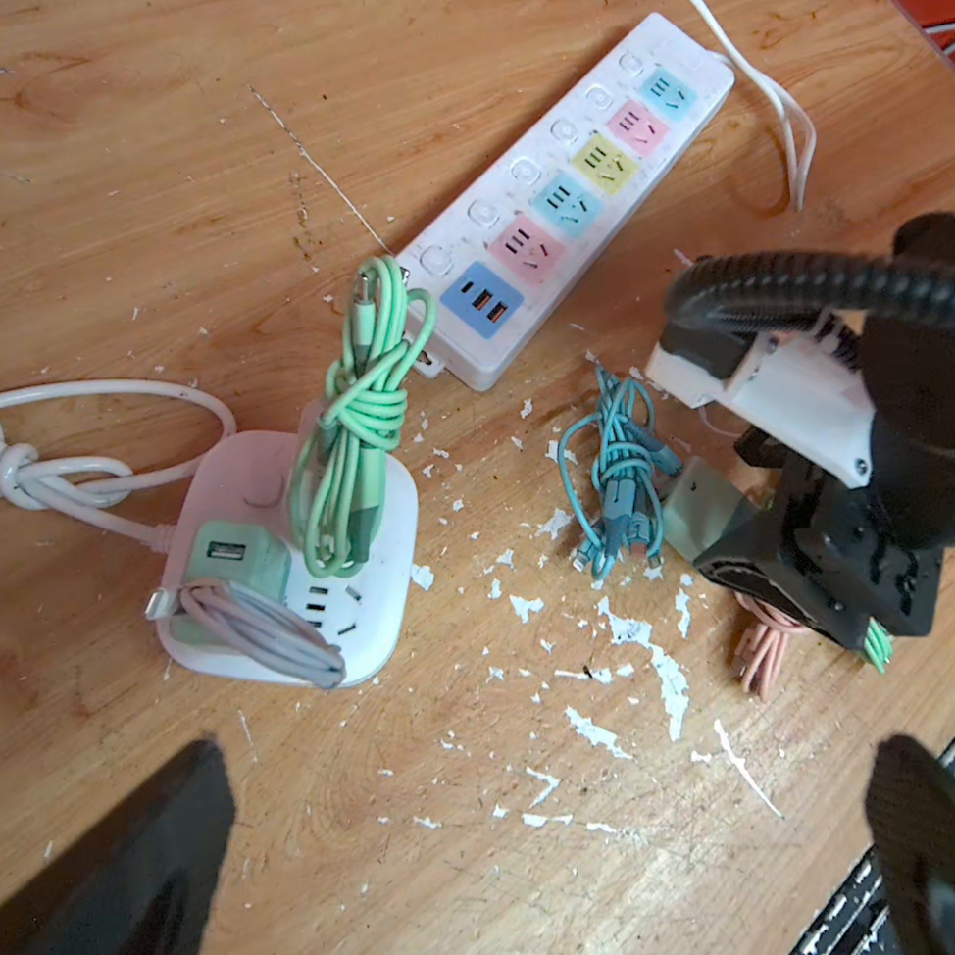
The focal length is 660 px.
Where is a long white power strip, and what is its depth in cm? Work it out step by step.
Pixel: (524, 231)
Edge pixels: (501, 156), (607, 243)
Size in pixels = sqrt((607 - 501)^2 + (243 - 156)^2) = 137 px
True size: about 8.0 cm
Depth = focal length * true size / size in pixels = 660 * 8.0 / 137 = 38.5 cm
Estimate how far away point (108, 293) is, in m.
0.337
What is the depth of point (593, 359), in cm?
39.5
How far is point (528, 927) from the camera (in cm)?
28.2
